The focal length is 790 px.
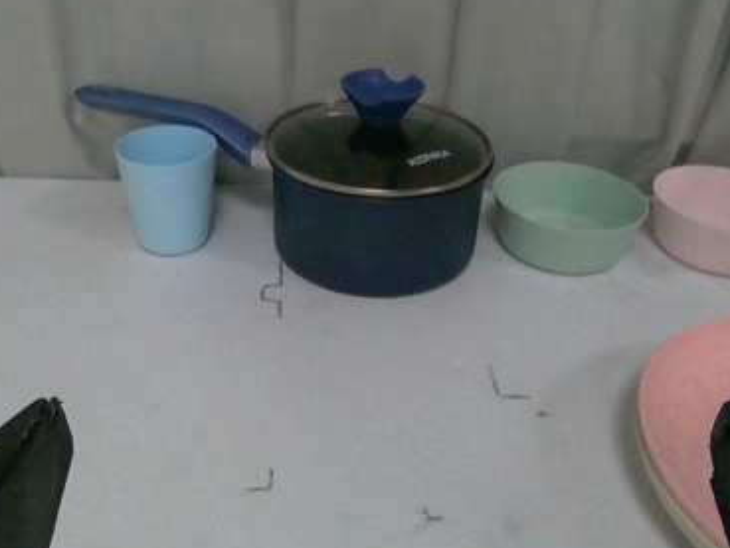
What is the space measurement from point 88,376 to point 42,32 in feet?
0.96

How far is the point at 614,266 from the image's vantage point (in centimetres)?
64.3

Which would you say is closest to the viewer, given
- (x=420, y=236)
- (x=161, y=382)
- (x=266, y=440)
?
(x=266, y=440)

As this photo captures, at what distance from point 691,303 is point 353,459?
0.30 meters

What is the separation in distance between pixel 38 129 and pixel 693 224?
0.55 metres

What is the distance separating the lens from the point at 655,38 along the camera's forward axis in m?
0.64

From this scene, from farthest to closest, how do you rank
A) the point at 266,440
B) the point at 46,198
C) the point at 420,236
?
the point at 46,198 → the point at 420,236 → the point at 266,440

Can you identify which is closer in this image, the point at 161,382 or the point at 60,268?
the point at 161,382

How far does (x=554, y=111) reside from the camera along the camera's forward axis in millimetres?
661

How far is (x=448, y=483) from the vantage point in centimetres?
44.3

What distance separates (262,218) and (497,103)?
0.22 metres

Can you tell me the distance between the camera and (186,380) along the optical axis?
49.9 cm

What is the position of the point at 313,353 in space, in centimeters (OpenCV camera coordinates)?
(-3.5, 5.2, 52.9)

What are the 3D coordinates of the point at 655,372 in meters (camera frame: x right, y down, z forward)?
(0.167, 0.057, 0.471)

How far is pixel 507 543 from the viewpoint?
1.354 feet

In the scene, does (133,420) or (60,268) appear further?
(60,268)

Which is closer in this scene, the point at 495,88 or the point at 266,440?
the point at 266,440

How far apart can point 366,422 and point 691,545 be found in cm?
18.2

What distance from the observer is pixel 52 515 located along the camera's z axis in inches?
3.71

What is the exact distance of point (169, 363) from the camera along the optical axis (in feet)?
1.68

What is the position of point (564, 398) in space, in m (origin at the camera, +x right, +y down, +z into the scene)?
(0.124, 0.077, 0.507)

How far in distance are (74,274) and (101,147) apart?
15.2 centimetres

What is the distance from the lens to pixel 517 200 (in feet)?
2.24
